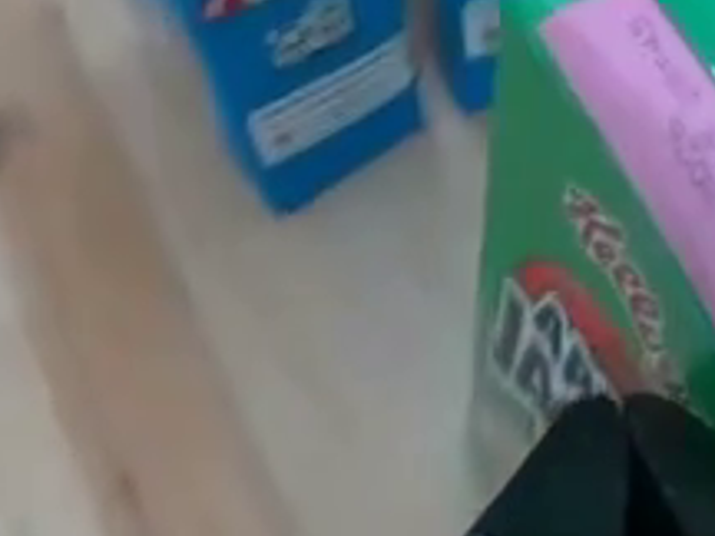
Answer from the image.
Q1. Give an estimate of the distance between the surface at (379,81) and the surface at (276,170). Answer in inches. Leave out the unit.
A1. 1.1

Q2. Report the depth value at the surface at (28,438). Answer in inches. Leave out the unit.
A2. 11.1

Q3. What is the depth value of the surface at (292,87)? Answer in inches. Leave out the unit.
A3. 8.4

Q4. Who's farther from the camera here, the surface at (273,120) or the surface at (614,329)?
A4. surface at (273,120)

